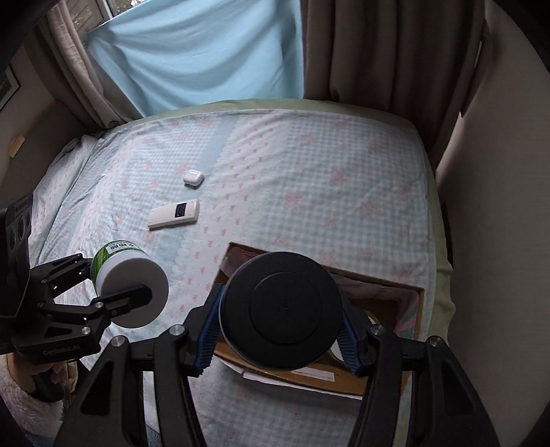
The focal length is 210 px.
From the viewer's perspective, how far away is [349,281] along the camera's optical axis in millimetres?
290

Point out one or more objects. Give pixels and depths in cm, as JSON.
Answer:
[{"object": "remote", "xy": [174, 213], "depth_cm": 47.9}, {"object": "case", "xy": [194, 178], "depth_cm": 51.4}, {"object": "cardboard box", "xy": [388, 285], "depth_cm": 26.6}, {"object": "black-lidded white jar", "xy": [280, 309], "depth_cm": 7.8}]

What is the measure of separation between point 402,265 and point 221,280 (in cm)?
33.3

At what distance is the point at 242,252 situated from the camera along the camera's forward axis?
1.132 ft

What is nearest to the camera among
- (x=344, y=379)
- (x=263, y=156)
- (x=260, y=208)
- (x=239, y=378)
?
(x=344, y=379)

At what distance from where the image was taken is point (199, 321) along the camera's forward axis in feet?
0.266

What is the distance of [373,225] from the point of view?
1.318 ft

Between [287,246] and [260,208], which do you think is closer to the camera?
[287,246]

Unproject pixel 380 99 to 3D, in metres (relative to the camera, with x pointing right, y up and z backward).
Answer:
(0.369, 0.477, -0.560)

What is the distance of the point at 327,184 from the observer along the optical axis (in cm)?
45.5

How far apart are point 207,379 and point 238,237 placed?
0.998 feet

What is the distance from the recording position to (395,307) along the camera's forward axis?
0.321 meters

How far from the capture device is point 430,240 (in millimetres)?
362

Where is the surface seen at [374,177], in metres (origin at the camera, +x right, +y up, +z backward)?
(0.235, 0.136, -0.448)

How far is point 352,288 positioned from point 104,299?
1.050 ft

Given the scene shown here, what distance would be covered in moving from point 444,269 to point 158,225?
69.5cm

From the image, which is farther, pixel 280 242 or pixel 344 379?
pixel 280 242

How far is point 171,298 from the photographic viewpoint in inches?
16.11
